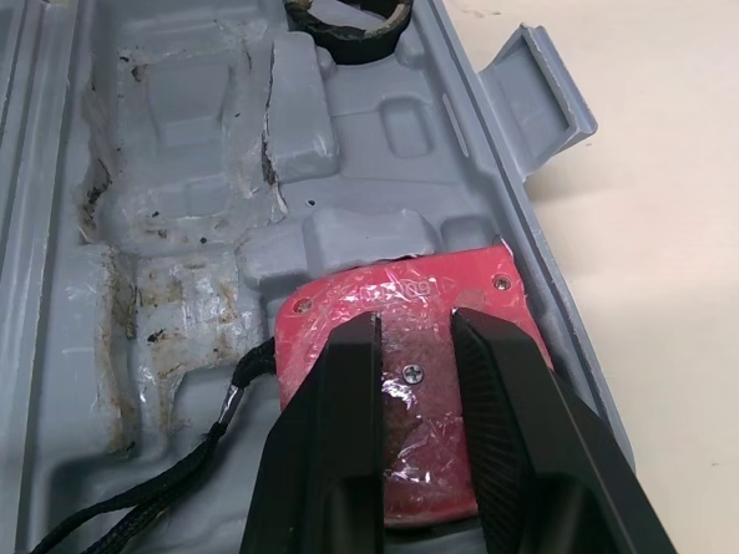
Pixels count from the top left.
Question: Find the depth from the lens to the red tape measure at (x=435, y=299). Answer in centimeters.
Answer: 11 centimeters

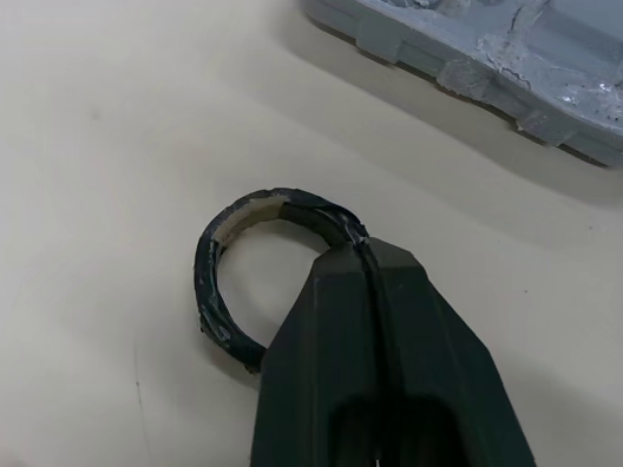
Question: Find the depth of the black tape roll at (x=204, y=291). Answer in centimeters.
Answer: 10 centimeters

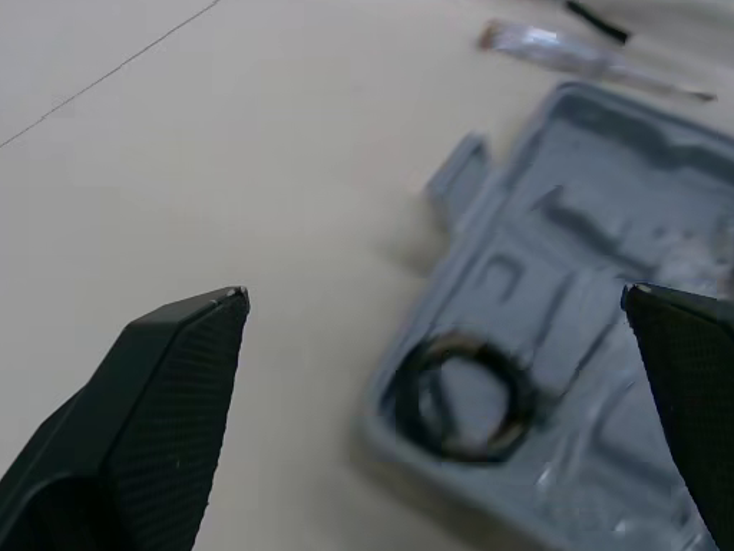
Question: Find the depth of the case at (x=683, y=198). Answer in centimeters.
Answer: 24 centimeters

